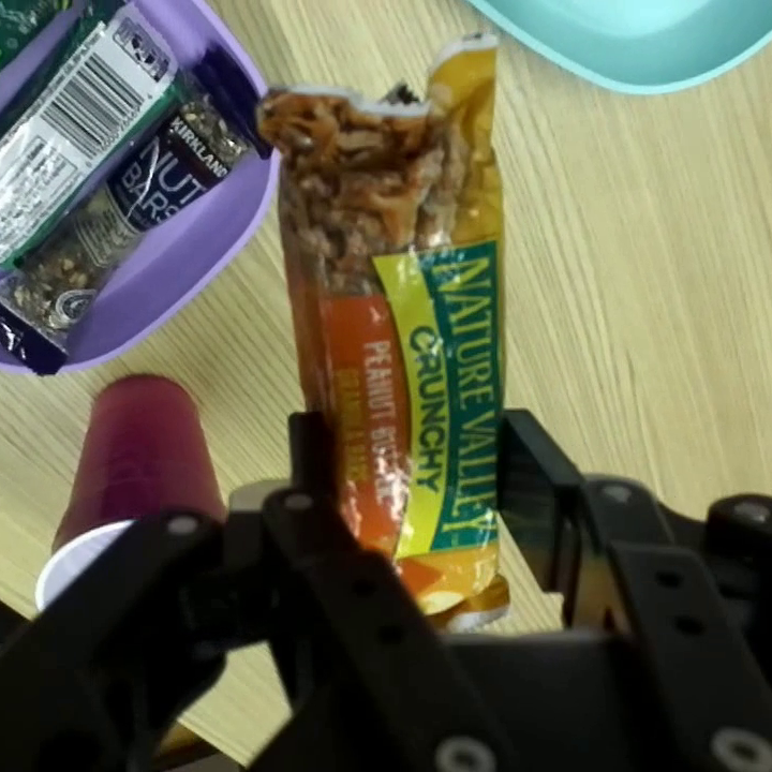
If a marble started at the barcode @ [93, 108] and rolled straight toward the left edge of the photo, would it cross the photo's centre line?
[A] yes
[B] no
B
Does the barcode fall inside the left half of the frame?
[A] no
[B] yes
B
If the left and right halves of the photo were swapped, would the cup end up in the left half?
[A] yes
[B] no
B
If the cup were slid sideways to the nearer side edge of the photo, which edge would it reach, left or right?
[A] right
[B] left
B
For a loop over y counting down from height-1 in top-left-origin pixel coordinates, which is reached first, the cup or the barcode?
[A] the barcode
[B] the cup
B
